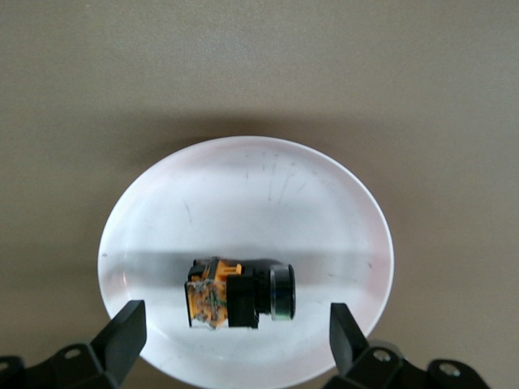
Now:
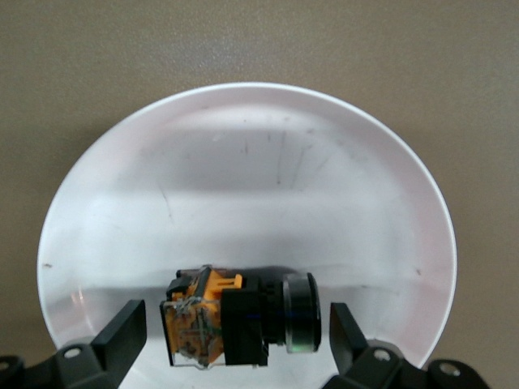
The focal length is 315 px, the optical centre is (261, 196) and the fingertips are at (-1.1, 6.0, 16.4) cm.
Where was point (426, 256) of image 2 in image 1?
[375, 255]
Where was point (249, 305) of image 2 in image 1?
[246, 287]
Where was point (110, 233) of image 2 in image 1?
[146, 232]
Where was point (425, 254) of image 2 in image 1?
[374, 254]
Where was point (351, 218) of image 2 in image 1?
[321, 225]
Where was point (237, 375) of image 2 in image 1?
[236, 334]
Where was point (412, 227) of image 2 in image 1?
[365, 233]
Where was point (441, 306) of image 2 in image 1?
[384, 290]
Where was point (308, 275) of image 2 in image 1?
[289, 266]
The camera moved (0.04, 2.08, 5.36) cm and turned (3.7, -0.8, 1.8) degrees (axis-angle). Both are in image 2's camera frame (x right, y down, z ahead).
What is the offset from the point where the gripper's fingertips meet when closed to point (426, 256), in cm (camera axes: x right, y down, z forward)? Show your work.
In image 1: (375, 255)
Lens distortion: small
Corrected for the turn = (375, 255) rotated by (-3.7, 0.8, -1.8) degrees = (384, 273)
Disparity in x = 384 - 426 = -42 px
Pixels from centre = 384 - 261 = 123 px
Depth = (focal length · move right - pixels from centre · move ahead) / disparity = (315 · 0.04 - 123 · 5.36) / (-42) = (12.6 - 659.28) / (-42) = -646.68 / (-42) = 15.4 cm
Right of the camera = (x - centre x) · depth / focal length = (426 - 261) · 15.4 / 315 = 8.1 cm
Down from the camera = (y - centre y) · depth / focal length = (256 - 196) · 15.4 / 315 = 2.9 cm
Offset = (right, down, depth) - fingertips = (8.1, 2.9, 15.4) - (-1.1, 6.0, 16.4) = (9.2, -3.1, -1.0) cm
Between the fingers? no
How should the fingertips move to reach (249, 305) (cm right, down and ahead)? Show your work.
In image 1: (246, 287)
Lens distortion: small
Corrected for the turn = (246, 287) rotated by (-3.7, 0.8, -1.8) degrees = (253, 310)
Disparity in y = 310 - 305 = 5 px, too small to triangulate
Depth ≈ 13.3 cm
Right of the camera = (x - centre x) · depth / focal length = (249 - 261) · 13.3 / 315 = -0.5 cm
Down from the camera = (y - centre y) · depth / focal length = (305 - 196) · 13.3 / 315 = 4.6 cm
Offset = (right, down, depth) - fingertips = (-0.5, 4.6, 13.3) - (-1.1, 6.0, 16.4) = (0.6, -1.4, -3.1) cm
Between the fingers? maybe
